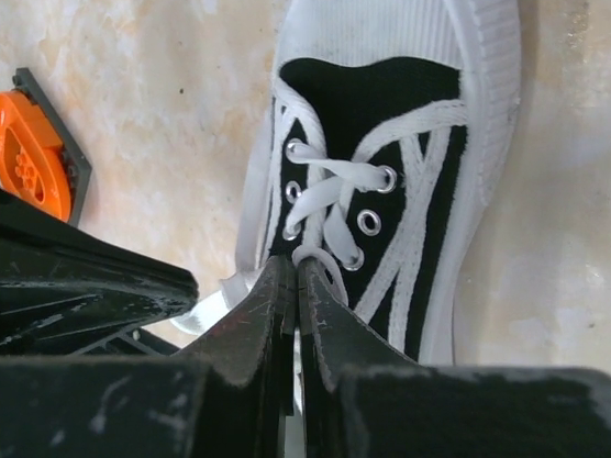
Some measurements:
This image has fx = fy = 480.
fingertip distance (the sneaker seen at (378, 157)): 1.7 inches
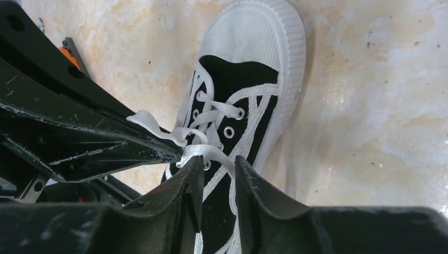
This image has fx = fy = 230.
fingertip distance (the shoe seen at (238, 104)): 1.6 inches
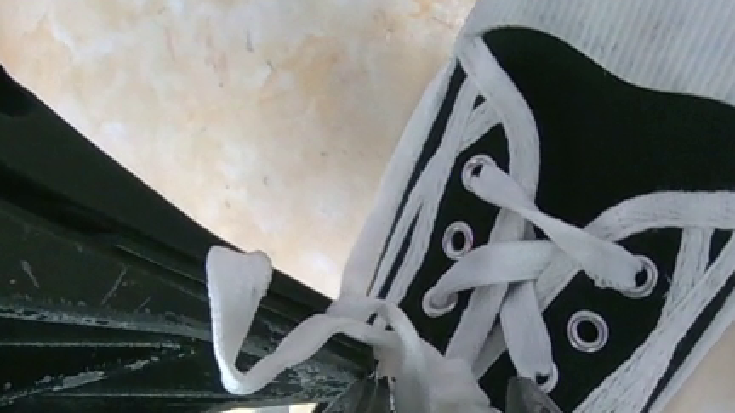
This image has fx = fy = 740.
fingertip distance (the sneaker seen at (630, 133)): 2.6 inches
